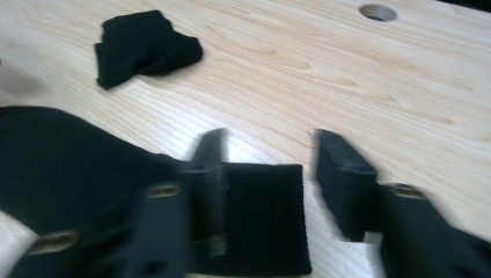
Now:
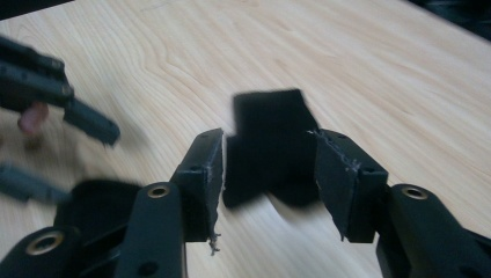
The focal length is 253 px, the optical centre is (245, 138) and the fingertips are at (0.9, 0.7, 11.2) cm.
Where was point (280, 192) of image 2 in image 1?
[148, 72]
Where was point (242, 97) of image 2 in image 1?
[108, 22]
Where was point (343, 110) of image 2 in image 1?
[199, 20]
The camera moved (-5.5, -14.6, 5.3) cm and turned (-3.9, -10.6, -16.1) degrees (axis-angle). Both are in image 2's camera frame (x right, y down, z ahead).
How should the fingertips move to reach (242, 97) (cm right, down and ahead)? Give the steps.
Match in image 1: (108, 22)
Lens distortion: small
With the camera's turn undone = (108, 22) rotated by (3.9, 10.6, 16.1) degrees = (197, -17)
Parallax in y = -17 - 97 = -114 px
Pixels from centre = -17 - 138 = -155 px
Depth = (focal length * move down - pixels from centre * move ahead) / parallax = (253 * (-14.6) - (-155) * 5.3) / (-114) = (-3693.8 - (-821.5)) / (-114) = -2872.3 / (-114) = 25.2 cm
Right of the camera = (x - centre x) * depth / focal length = (242 - 245) * 25.2 / 253 = -0.3 cm
Down from the camera = (y - centre y) * depth / focal length = (97 - 138) * 25.2 / 253 = -4.1 cm
Offset = (right, down, depth) - fingertips = (-0.3, -4.1, 25.2) - (0.9, 0.7, 11.2) = (-1.2, -4.8, 14.0) cm
Between the fingers? no
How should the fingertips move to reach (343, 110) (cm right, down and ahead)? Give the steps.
Match in image 1: (199, 20)
Lens distortion: small
With the camera's turn undone = (199, 20) rotated by (3.9, 10.6, 16.1) degrees = (283, -3)
Parallax in y = -3 - 110 = -113 px
Pixels from centre = -3 - 138 = -141 px
Depth = (focal length * move down - pixels from centre * move ahead) / parallax = (253 * (-14.6) - (-141) * 5.3) / (-113) = (-3693.8 - (-747.3)) / (-113) = -2946.5 / (-113) = 26.1 cm
Right of the camera = (x - centre x) * depth / focal length = (343 - 245) * 26.1 / 253 = 10.1 cm
Down from the camera = (y - centre y) * depth / focal length = (110 - 138) * 26.1 / 253 = -2.9 cm
Offset = (right, down, depth) - fingertips = (10.1, -2.9, 26.1) - (0.9, 0.7, 11.2) = (9.2, -3.6, 14.9) cm
Between the fingers? no
